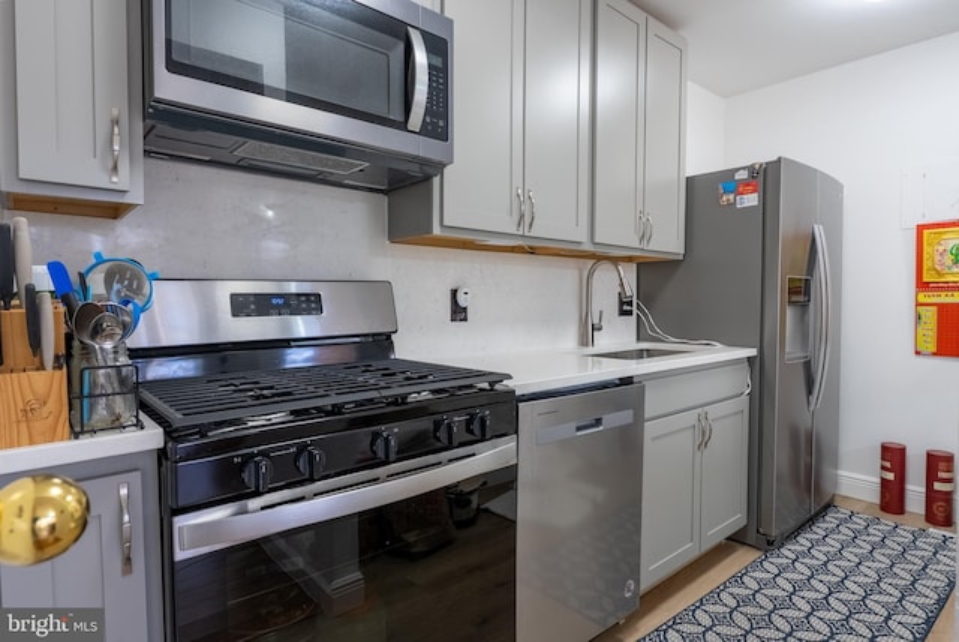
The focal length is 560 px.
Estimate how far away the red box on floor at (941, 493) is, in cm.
272.7
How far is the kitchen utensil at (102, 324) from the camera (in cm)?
97.4
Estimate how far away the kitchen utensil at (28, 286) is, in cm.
92.4
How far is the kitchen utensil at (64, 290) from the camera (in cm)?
104.6
